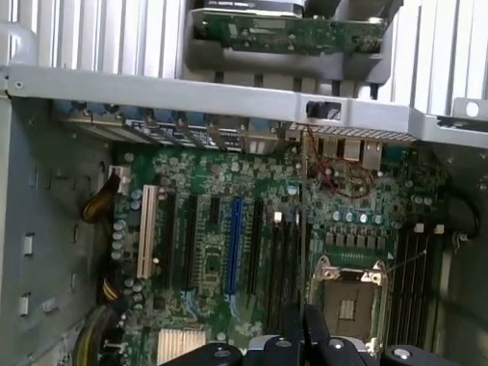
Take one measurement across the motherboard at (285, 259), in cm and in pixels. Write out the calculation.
Real span ≈ 27.6 cm
Opposite edges: (112, 260), (395, 259)
Apparent span = √((395 - 112)² + (260 - 259)²) = 283 px
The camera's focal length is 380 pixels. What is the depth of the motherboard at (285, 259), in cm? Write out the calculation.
Distance = focal length × real span / apparent span = 380 × 27.6 / 283 = 37.1 cm
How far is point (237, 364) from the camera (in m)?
0.10
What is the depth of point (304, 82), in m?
0.38
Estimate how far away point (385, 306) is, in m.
0.38
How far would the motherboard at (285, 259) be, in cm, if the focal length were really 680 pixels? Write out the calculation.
Distance = focal length × real span / apparent span = 680 × 27.6 / 283 = 66.3 cm
